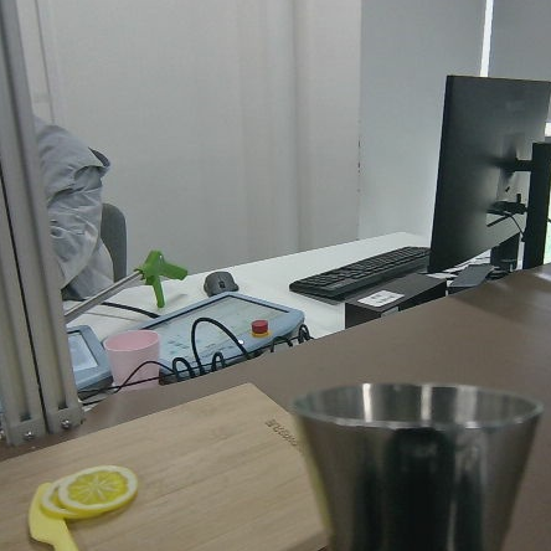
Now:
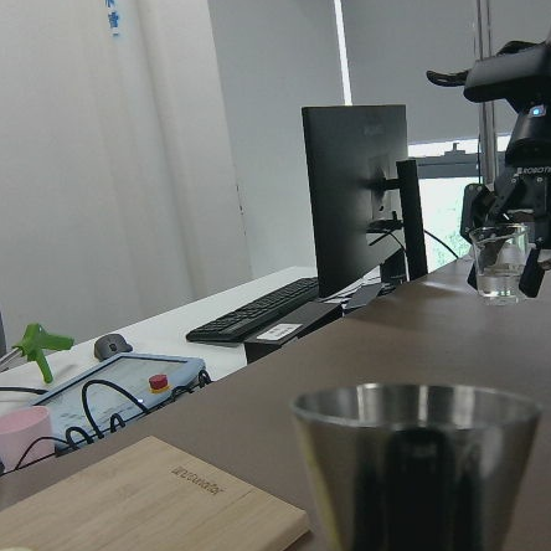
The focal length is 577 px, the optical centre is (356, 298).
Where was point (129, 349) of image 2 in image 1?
[236, 289]
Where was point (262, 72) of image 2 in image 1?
[403, 29]
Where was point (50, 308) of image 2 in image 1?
[168, 234]
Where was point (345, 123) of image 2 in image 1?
[487, 96]
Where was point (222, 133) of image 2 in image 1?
[353, 87]
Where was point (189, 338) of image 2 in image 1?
[292, 288]
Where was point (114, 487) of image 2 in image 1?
[211, 426]
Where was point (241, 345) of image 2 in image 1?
[342, 305]
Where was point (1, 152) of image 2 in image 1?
[146, 80]
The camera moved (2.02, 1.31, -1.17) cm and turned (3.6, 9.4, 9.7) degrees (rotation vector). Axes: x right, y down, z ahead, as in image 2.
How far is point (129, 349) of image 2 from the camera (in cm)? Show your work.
Same point in image 1: (236, 289)
Lens distortion: small
With the camera's turn undone = (236, 289) rotated by (-3.6, -9.4, -9.7) degrees = (136, 355)
Shift in x = 136 - 129 = 7 px, too small to triangulate
Estimated depth ~ 122.5 cm
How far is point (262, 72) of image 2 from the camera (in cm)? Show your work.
Same point in image 1: (403, 29)
Lens distortion: small
With the camera's turn undone = (403, 29) rotated by (-3.6, -9.4, -9.7) degrees = (266, 74)
Shift in x = 266 - 262 = 4 px, too small to triangulate
Estimated depth ~ 240.0 cm
